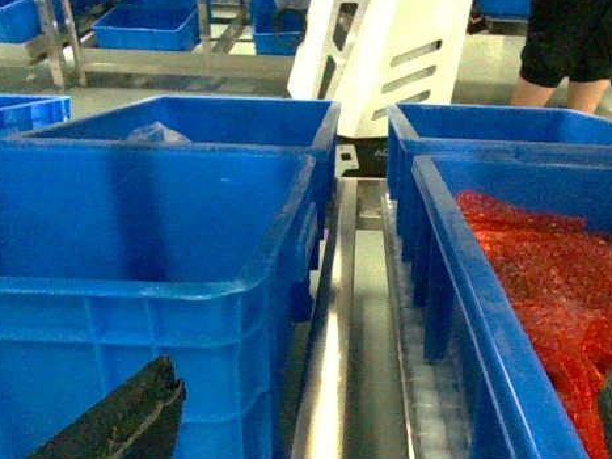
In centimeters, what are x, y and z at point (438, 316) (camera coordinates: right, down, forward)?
(10.6, 7.0, 41.0)

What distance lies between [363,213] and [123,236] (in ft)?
1.814

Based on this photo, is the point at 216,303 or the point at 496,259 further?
the point at 496,259

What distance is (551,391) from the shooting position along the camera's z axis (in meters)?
0.177

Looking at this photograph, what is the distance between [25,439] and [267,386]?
131 millimetres

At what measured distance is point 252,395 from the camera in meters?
0.288

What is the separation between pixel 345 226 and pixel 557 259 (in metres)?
0.395

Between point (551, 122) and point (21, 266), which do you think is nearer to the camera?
point (21, 266)

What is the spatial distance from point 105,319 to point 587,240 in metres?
0.414

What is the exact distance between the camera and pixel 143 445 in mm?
85

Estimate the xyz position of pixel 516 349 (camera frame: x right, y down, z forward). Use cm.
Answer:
(8.3, 4.7, 19.9)

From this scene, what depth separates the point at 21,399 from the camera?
0.276 metres

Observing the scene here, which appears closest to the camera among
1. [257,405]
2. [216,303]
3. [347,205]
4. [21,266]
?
[216,303]

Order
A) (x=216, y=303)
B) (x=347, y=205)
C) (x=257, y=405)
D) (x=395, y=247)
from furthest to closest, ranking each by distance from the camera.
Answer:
(x=347, y=205) > (x=395, y=247) > (x=257, y=405) > (x=216, y=303)

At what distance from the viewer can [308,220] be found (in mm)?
468

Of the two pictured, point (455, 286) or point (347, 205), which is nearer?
point (455, 286)

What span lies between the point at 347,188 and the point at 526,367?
80.0 cm

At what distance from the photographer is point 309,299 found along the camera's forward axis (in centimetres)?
50.9

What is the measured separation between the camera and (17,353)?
265 millimetres

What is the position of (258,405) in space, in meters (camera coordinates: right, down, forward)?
(-0.027, 0.101, 0.299)

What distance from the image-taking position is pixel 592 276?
0.415 meters

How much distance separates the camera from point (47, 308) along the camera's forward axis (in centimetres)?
25.3

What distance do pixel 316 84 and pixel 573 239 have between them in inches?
46.82
